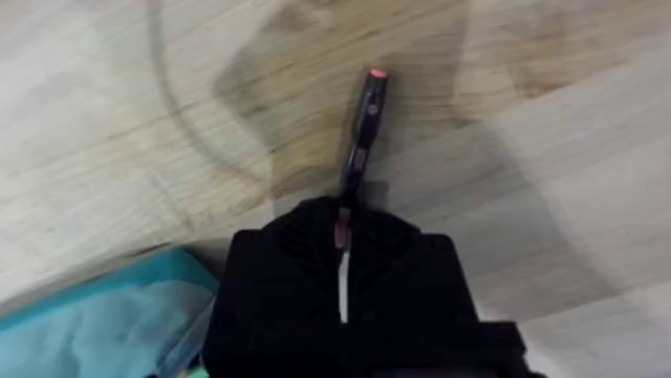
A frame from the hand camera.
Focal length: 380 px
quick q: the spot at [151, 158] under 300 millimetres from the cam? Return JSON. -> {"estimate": true}
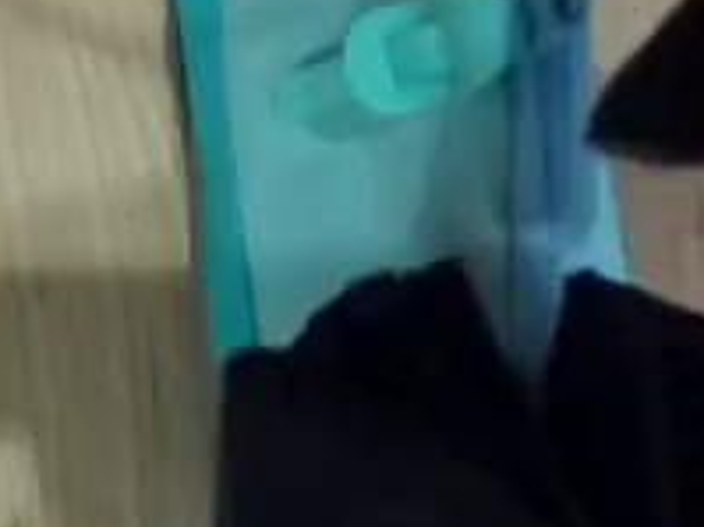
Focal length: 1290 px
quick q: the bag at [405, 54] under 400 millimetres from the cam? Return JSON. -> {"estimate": true}
